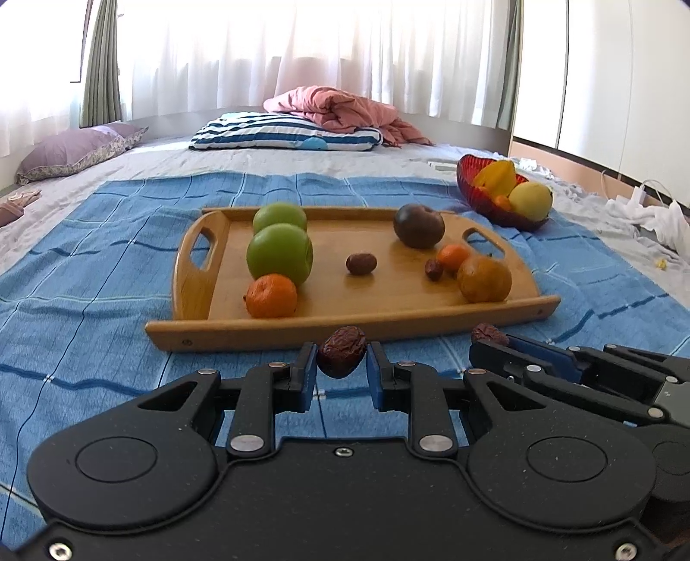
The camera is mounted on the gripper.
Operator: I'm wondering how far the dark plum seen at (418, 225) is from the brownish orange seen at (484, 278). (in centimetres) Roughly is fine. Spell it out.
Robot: Thirteen centimetres
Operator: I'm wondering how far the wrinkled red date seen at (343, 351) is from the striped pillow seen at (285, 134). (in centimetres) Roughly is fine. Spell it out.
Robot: One hundred three centimetres
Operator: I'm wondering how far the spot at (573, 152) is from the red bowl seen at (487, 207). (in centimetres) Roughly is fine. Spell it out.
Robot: One hundred five centimetres
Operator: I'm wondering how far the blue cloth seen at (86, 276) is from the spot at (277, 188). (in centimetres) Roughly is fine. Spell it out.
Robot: Thirty-four centimetres
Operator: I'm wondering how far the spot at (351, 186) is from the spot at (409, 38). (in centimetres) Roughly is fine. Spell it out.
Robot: One hundred thirty-three centimetres
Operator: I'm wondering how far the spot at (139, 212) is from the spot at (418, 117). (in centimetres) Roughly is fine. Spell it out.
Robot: One hundred fifty-six centimetres
